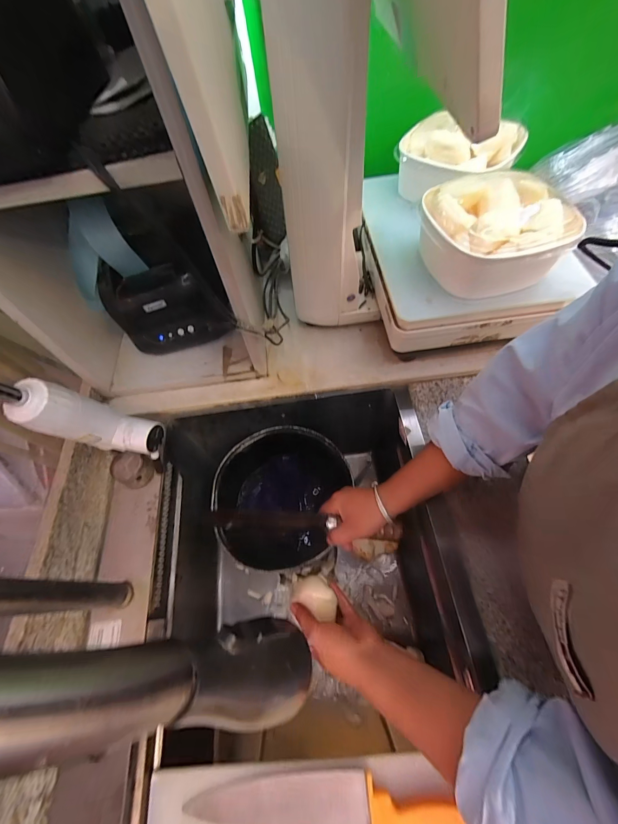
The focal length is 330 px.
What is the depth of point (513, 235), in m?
0.37
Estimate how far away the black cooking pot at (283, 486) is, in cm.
58.9
